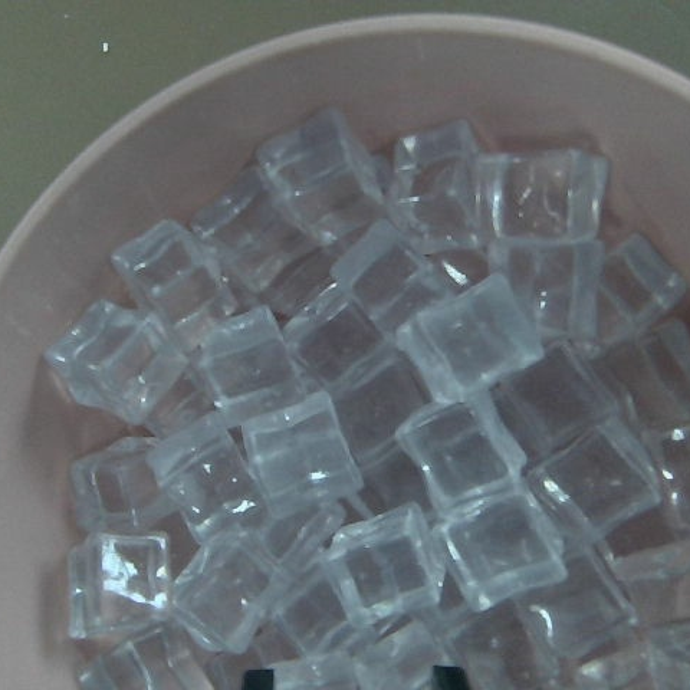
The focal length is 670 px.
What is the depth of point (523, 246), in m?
0.158
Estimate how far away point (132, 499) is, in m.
0.173
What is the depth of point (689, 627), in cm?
15.7
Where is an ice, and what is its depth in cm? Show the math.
Pixel: (120, 571)
Endpoints: (69, 585), (172, 583)
Size in pixels = √((172 − 69)² + (585 − 583)²) = 103 px
True size ≈ 2.6 cm
Distance = focal length × true size / size in pixels = 670 × 2.6 / 103 = 16.9 cm
